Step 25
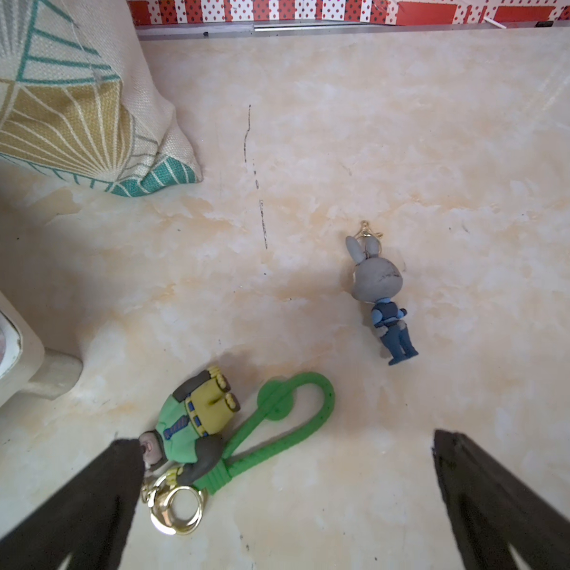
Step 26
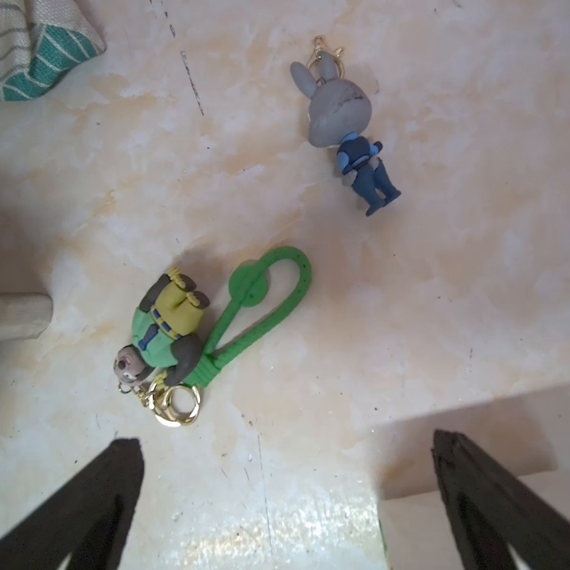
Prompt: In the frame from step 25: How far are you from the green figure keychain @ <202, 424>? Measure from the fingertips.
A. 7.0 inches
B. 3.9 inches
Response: B.

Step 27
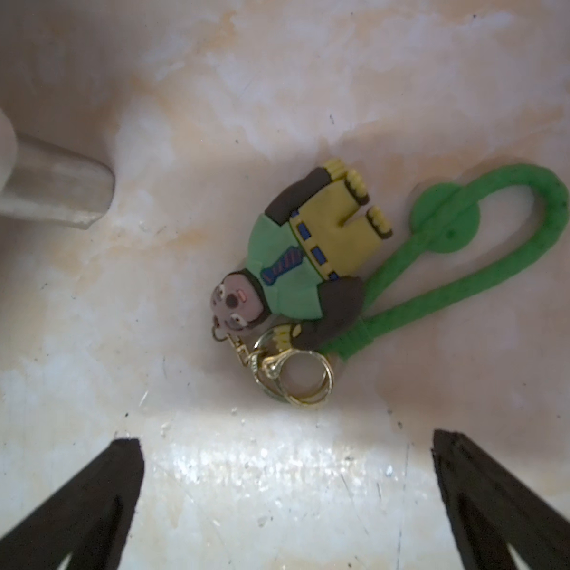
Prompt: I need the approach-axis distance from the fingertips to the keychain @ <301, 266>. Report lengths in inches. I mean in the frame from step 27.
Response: 1.1 inches.

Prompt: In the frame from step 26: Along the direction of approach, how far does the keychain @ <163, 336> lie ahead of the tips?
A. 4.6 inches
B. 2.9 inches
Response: B.

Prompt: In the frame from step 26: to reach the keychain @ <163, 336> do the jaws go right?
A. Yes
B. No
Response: B.

